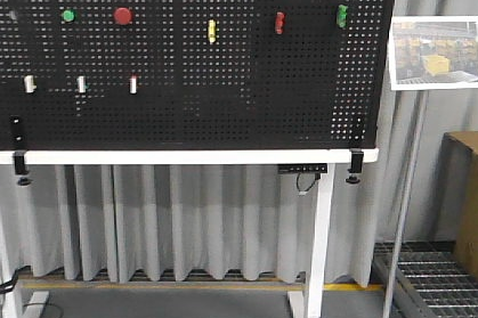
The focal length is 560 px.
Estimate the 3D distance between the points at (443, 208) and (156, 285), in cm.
131.9
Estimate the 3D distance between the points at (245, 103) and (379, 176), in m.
0.995
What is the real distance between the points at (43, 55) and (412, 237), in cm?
187.4
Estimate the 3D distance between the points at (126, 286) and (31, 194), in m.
0.552
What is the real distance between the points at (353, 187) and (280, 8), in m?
1.129
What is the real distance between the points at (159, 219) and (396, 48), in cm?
112.5
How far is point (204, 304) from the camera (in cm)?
230.7
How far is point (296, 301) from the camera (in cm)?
230.2
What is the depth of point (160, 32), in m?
1.339
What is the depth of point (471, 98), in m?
2.226
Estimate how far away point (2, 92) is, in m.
1.426
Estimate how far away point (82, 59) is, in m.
1.370
